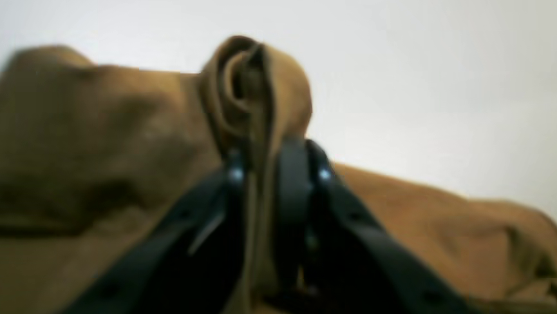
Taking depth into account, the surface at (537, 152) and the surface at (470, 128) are 8 centimetres apart.
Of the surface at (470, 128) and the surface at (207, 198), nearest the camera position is the surface at (207, 198).
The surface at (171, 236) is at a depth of 7 centimetres.
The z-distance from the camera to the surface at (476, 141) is 30 centimetres.
